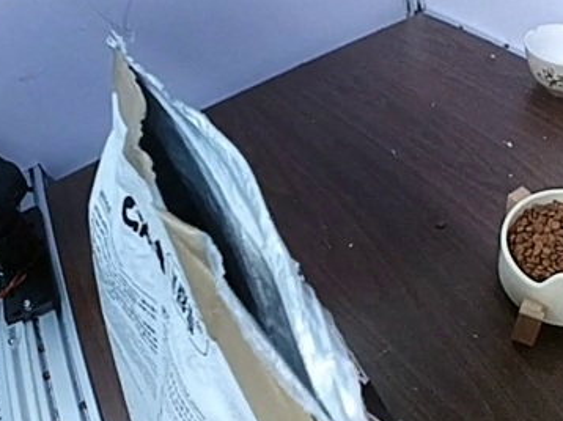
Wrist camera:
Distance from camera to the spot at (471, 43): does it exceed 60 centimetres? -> yes
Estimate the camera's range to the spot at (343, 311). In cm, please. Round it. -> 48 centimetres
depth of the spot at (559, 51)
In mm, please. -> 647 millimetres
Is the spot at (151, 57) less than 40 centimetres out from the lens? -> no
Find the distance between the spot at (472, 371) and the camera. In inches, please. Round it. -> 16 inches
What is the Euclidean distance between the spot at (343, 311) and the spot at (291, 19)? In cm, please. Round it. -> 54 centimetres
